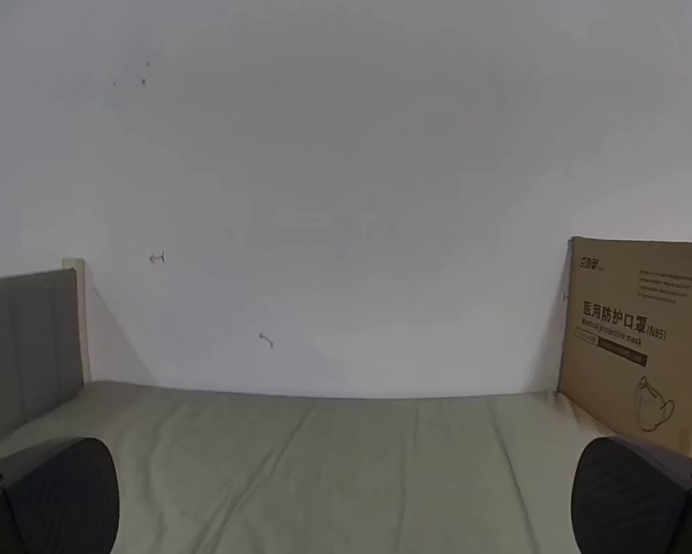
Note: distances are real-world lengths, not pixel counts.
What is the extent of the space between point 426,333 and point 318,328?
313 mm

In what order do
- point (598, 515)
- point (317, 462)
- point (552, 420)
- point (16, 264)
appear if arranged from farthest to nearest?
point (16, 264) > point (552, 420) > point (317, 462) > point (598, 515)

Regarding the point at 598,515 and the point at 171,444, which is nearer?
the point at 598,515

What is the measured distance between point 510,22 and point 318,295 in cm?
106.7

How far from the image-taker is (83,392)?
39.91 inches

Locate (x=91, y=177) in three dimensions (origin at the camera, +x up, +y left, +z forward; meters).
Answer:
(0.297, 0.787, 1.083)

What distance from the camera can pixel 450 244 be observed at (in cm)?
115.2

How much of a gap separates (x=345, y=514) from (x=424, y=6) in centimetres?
134.5

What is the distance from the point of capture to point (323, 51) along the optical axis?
3.546 feet

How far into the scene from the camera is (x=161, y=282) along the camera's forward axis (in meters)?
1.123

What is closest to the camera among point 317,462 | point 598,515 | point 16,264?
point 598,515

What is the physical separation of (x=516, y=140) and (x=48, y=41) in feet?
5.339

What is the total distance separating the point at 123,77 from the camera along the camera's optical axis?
3.469ft

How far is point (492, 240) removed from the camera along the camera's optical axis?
1157mm

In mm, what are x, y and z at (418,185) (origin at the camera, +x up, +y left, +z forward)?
(259, -207, 1131)

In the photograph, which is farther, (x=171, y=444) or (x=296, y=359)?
(x=296, y=359)

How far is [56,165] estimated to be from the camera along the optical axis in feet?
3.515

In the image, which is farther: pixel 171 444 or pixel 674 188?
pixel 674 188

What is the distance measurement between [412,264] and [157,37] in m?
1.063

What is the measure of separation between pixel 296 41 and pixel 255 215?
1.759 feet

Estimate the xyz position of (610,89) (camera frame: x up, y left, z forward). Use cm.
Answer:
(63.0, -91.7, 111.7)

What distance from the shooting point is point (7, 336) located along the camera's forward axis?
73.0 centimetres

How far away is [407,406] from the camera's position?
3.621 ft
